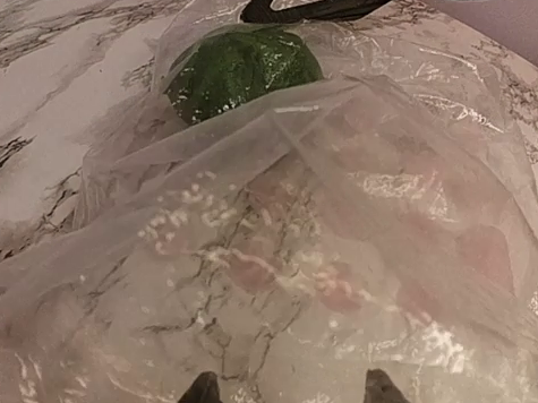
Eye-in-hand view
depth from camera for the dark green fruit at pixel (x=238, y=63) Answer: About 186 mm
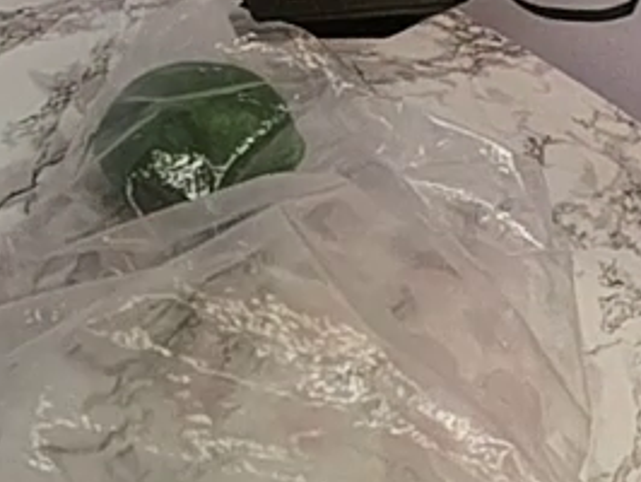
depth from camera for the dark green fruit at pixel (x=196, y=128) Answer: About 301 mm
